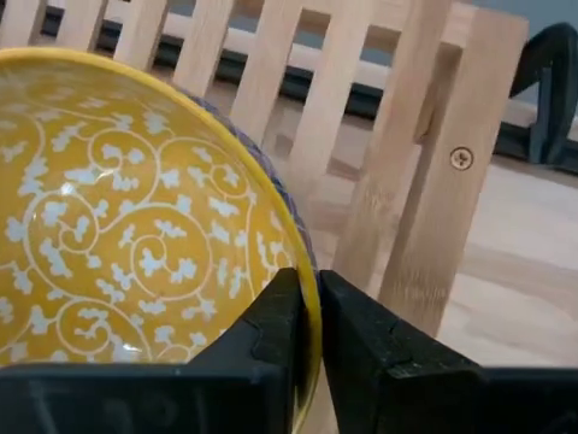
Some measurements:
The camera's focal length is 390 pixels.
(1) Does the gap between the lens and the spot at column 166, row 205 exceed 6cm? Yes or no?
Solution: yes
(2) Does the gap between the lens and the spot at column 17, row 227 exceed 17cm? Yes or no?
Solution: no
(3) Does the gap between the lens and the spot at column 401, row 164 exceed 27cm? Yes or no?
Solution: no
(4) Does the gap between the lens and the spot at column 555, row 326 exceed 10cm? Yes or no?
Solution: yes
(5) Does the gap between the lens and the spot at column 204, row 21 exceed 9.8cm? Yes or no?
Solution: yes
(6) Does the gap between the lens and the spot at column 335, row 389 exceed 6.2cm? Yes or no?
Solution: yes
